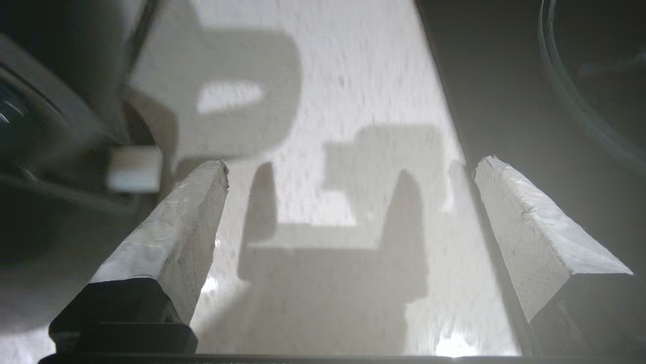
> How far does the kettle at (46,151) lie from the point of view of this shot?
98 mm
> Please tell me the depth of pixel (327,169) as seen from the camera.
177 mm
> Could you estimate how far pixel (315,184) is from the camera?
175 mm
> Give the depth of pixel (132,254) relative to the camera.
79 mm
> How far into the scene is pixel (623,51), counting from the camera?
193 mm
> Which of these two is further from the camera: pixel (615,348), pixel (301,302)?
pixel (301,302)
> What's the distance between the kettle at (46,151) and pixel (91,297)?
57 mm
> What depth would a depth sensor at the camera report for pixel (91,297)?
68 mm
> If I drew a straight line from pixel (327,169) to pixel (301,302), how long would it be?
69 mm
